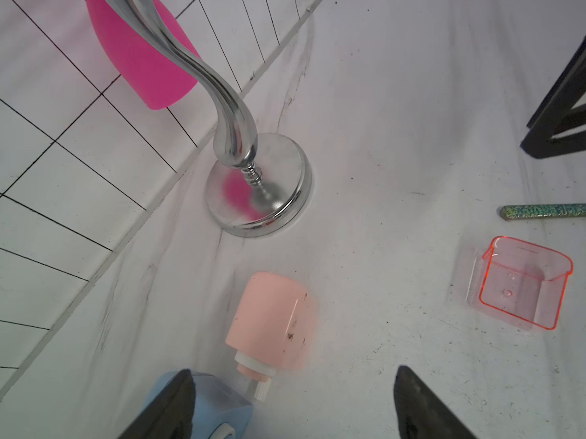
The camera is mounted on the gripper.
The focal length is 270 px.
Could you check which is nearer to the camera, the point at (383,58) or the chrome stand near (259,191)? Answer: The chrome stand near (259,191).
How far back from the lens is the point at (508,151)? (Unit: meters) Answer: 0.305 metres.
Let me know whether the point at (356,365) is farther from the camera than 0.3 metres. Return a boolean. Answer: False
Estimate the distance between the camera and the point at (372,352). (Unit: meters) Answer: 0.248 metres.
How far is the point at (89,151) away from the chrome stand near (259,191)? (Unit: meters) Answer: 0.222 metres.
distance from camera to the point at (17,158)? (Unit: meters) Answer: 0.284 metres.
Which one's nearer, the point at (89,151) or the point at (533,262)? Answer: The point at (533,262).
